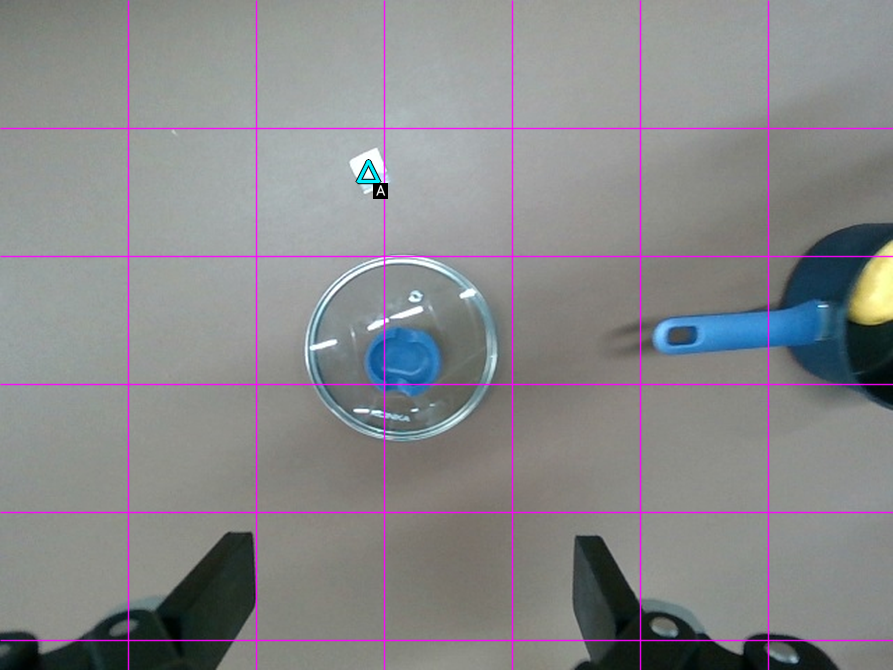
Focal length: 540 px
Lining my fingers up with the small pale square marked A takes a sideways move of 2.4 inches to the left.
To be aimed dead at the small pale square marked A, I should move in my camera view up.
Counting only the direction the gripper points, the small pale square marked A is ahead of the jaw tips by 12.4 inches.
